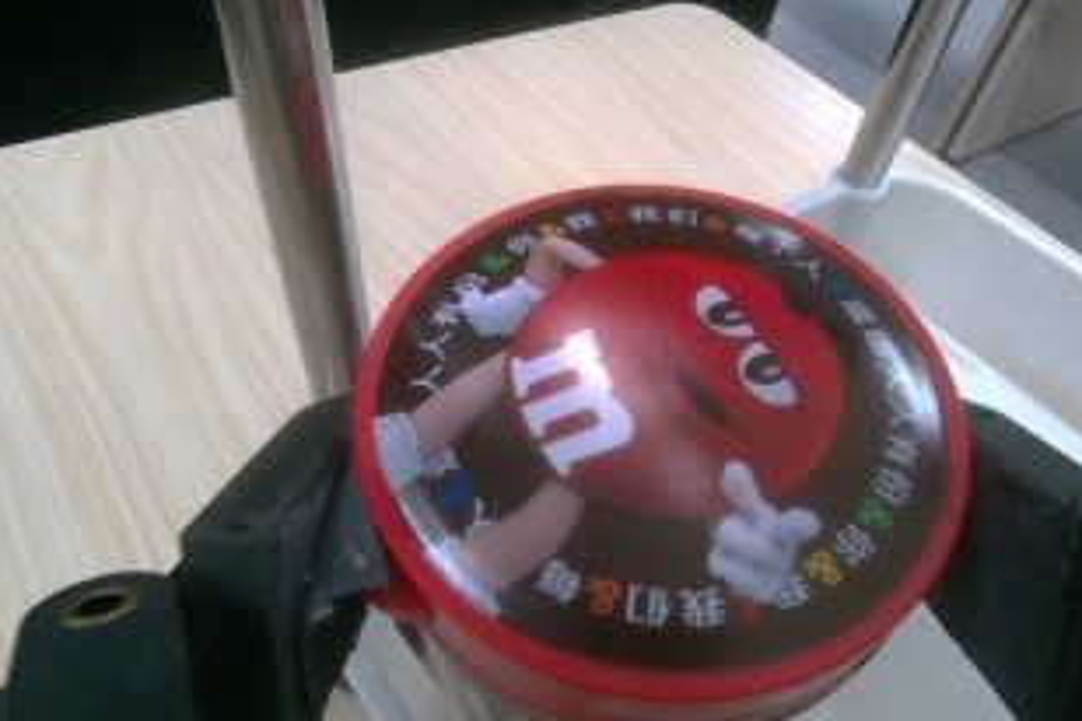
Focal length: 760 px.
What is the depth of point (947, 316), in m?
0.236
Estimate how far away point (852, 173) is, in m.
0.217
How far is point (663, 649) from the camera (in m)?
0.067
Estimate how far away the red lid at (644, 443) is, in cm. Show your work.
Real span ~ 6.3 cm
Opposite edges: (449, 248), (860, 659)
Span in pixels = sqrt((860 - 449)**2 + (659 - 248)**2) = 581 px
Distance from the camera = focal length * real span / span in pixels = 760 * 6.3 / 581 = 8.2 cm
